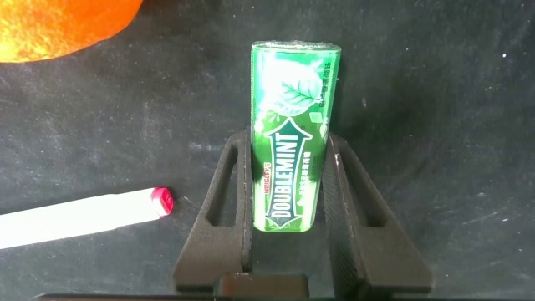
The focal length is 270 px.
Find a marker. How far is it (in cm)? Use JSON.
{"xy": [95, 214], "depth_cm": 12.6}
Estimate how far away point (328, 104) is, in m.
0.10
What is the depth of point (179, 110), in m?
0.11
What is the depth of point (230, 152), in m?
0.11
